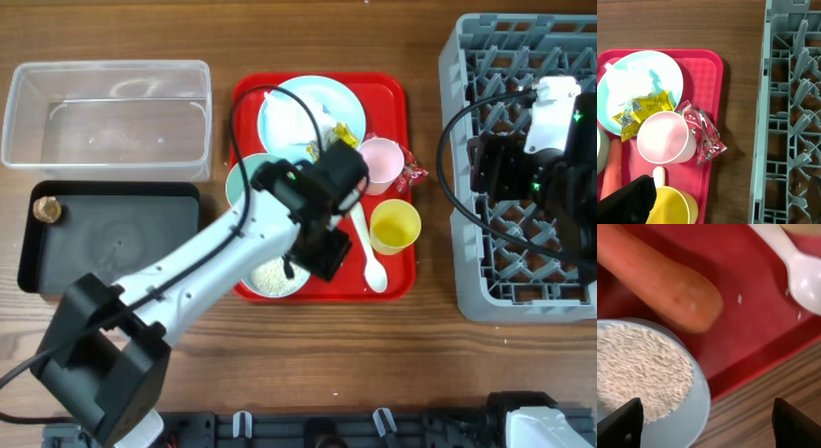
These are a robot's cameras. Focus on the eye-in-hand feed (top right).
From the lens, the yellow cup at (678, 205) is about 32.7 cm away.
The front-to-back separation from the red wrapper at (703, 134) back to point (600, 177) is 5.4 cm.
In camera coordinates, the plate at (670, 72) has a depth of 42.9 cm.
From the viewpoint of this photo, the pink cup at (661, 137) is 34.7 cm away.
